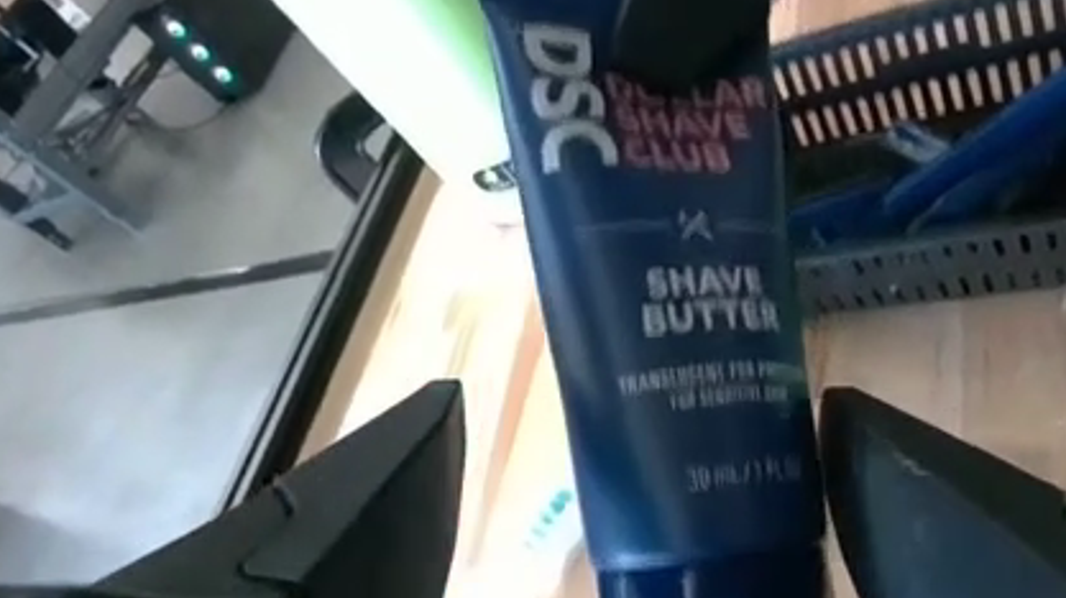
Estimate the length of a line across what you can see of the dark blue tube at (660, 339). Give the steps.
Physical size ≈ 3.2 cm
Edges: (556, 359), (798, 314)
Apparent size = √((798 - 556)² + (359 - 314)²) = 246 px
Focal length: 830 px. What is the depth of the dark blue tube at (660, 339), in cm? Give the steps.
Depth = focal length × physical size / apparent size = 830 × 3.2 / 246 = 10.8 cm
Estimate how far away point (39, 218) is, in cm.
339.2
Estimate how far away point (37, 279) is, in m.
3.312
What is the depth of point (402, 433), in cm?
8.9
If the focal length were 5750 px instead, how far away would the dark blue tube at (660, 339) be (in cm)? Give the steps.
Depth = focal length × physical size / apparent size = 5750 × 3.2 / 246 = 74.8 cm
